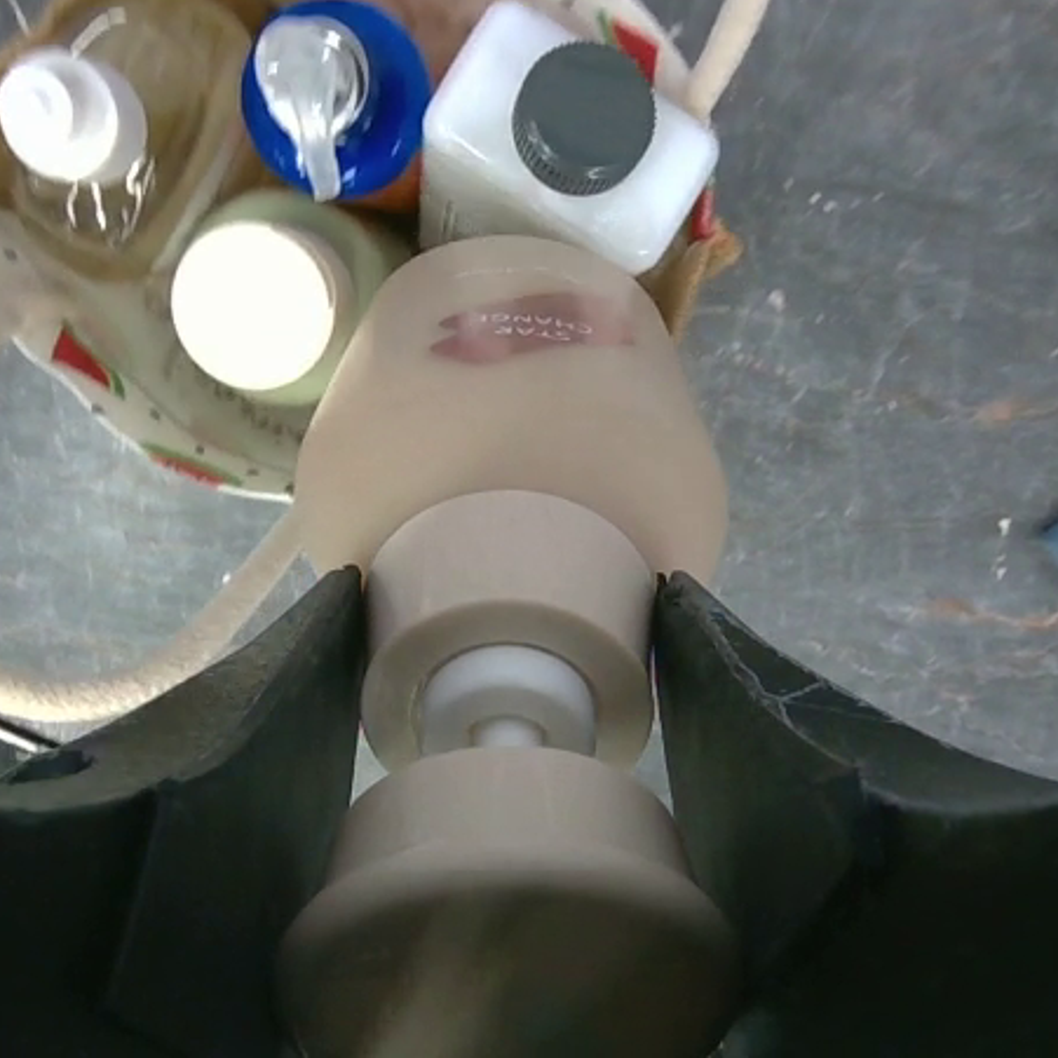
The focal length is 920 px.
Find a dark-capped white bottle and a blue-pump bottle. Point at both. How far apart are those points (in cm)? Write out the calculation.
Dark-capped white bottle: at (571, 144), depth ≈ 22.6 cm
Blue-pump bottle: at (334, 90), depth ≈ 22.5 cm
Offset in the image plane ≈ 6.0 cm
Depth offset = 22.6 - 22.5 = 0.1 cm
Total distance = sqrt(offset in the image plane^2 + depth offset^2) = sqrt(6.0^2 + 0.1^2) = 6.0 cm
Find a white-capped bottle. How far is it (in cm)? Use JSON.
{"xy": [252, 296], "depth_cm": 26.0}
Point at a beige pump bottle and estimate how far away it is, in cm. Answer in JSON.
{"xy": [512, 411], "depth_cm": 15.7}
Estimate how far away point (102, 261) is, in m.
0.27
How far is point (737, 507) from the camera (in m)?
0.44
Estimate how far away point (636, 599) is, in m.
0.14
